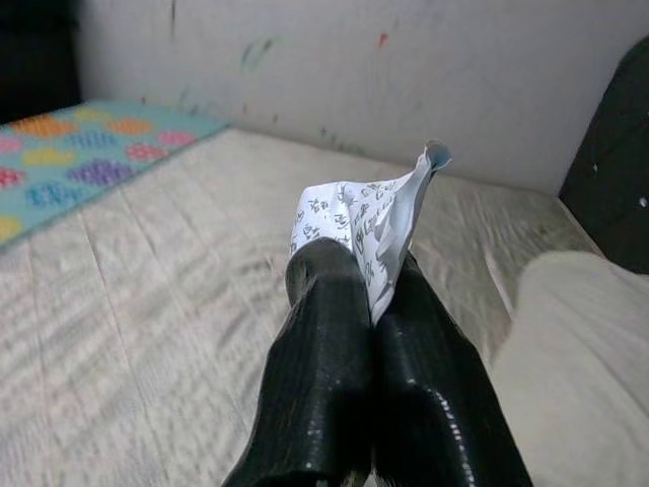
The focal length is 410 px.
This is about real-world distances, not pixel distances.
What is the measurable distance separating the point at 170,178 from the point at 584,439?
1033 millimetres

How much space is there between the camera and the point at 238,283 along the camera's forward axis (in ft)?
2.483

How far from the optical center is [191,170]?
116.9 cm

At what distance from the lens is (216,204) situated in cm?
101.4

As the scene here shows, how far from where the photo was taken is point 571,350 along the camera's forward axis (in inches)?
20.60

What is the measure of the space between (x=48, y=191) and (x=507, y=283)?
1.055 m

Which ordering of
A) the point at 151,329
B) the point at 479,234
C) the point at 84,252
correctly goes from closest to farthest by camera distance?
the point at 151,329 < the point at 84,252 < the point at 479,234

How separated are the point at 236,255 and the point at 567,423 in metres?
0.613

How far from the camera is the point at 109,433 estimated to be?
480 millimetres

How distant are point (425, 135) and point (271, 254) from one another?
0.844 meters

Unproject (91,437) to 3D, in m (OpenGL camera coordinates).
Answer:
(-0.264, -0.225, -0.473)

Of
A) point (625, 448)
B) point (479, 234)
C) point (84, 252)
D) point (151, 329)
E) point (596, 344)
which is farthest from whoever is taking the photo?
point (479, 234)

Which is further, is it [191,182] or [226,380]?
[191,182]

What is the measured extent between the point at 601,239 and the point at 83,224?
1.275 metres

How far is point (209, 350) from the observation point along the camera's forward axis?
0.609 m

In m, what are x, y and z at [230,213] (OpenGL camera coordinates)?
(-0.220, 0.063, -0.983)

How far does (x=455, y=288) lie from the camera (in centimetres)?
85.5

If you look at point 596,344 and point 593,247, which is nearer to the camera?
point 596,344

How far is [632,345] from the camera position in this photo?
1.708 ft

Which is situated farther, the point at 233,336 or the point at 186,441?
the point at 233,336

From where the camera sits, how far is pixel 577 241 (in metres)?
1.132

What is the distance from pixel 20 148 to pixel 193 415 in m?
0.999

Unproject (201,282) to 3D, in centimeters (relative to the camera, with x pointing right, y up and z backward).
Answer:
(-21.9, -7.6, -74.4)
